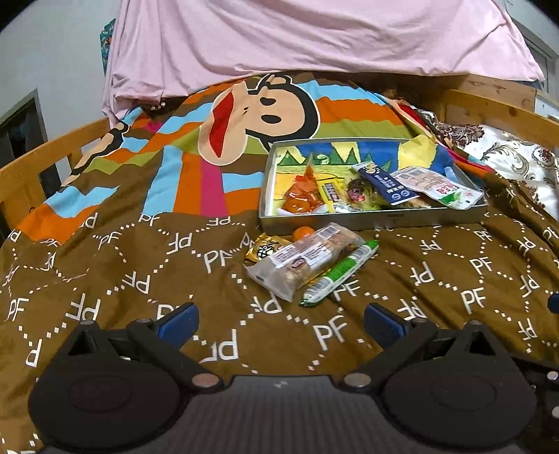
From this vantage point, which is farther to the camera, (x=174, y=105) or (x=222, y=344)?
(x=174, y=105)

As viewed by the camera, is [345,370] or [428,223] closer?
[345,370]

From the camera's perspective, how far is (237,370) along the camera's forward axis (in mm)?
173

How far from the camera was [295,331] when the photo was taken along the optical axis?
0.209m

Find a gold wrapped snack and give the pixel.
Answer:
[264, 250]

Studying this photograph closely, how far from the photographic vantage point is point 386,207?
0.372 meters

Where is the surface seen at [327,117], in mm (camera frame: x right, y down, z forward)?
(107, -297, 562)

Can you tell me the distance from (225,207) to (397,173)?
0.291 meters

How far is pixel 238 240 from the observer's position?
0.309m

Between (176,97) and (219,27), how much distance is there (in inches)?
11.45

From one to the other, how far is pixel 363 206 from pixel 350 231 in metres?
0.083

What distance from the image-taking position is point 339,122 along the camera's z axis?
0.551 meters

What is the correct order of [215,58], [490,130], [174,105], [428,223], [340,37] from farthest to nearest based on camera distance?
[174,105] > [215,58] > [340,37] > [490,130] > [428,223]

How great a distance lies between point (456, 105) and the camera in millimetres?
604

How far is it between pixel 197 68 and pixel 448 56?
80.0 cm

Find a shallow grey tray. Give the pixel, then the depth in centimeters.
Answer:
(377,219), 32.8 centimeters

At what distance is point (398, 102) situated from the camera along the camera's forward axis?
62.1cm

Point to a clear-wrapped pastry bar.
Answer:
(307, 258)

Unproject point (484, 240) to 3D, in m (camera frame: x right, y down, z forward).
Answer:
(0.279, -0.003, 0.277)

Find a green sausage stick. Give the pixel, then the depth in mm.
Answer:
(341, 271), 257 mm

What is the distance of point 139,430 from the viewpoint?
37mm

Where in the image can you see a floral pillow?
(517, 164)
